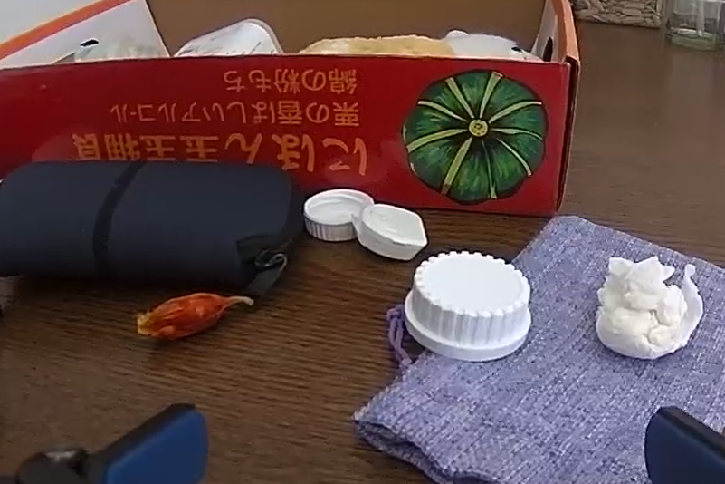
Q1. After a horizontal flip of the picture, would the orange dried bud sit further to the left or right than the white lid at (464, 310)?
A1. right

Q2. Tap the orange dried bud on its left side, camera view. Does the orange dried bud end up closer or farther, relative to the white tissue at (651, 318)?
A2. closer

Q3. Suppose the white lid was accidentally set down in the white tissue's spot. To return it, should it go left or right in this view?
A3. left

